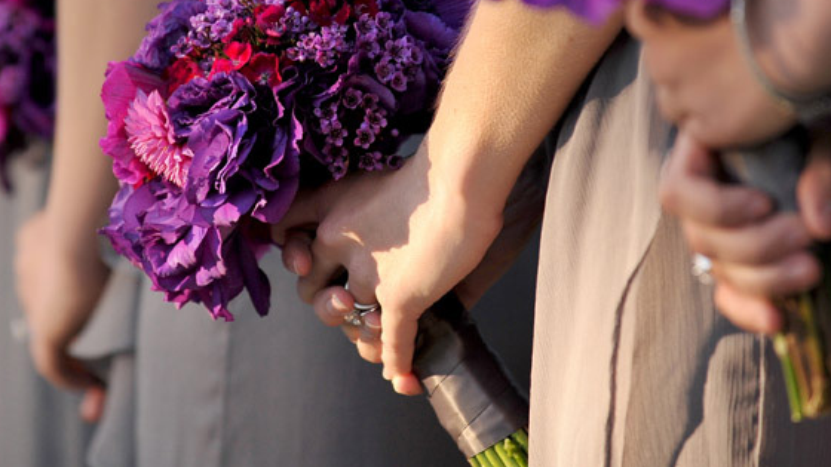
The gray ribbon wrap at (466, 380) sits 93.9cm from the camera.
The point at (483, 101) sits 87.4cm from the camera.
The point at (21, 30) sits 119.2cm from the camera.
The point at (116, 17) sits 107.9cm from the camera.
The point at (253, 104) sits 89.9cm from the camera.
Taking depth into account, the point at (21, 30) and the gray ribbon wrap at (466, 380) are 38.1cm apart.
